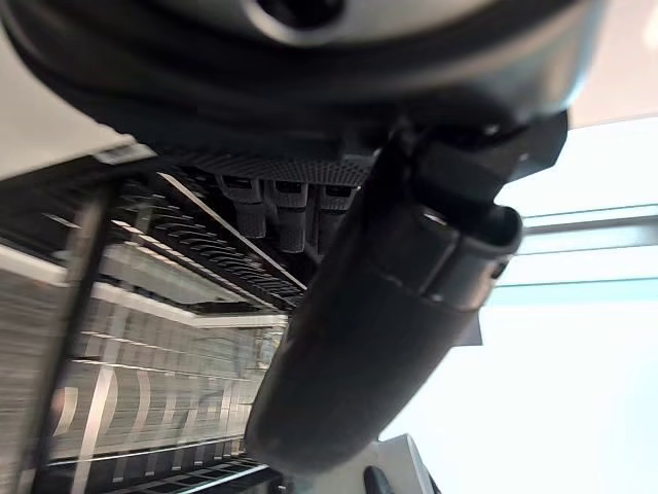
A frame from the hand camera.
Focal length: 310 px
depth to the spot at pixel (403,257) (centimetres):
5.8
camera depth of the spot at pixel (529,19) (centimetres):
4.2
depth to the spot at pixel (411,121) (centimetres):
5.2
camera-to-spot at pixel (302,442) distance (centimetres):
7.4
